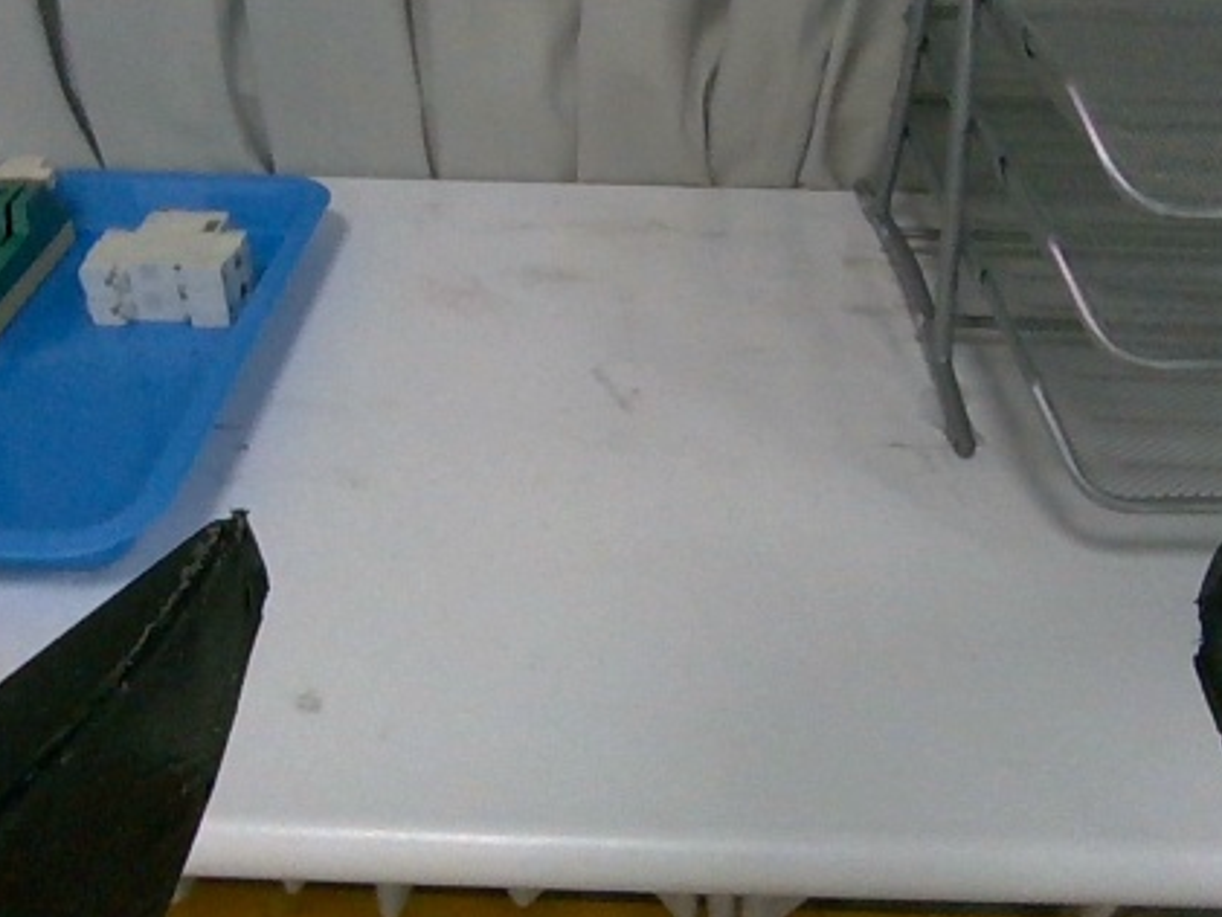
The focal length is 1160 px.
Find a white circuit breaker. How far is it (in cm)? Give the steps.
Position in the image: (181, 268)
Edges: (79, 269), (251, 269)
Size in pixels = 251 - 79 = 172 px
Real size ≈ 8.8 cm
Depth = focal length · real size / size in pixels = 1160 · 8.8 / 172 = 59.3 cm
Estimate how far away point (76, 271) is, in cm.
66.9
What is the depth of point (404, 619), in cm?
44.7
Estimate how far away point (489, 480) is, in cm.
52.0
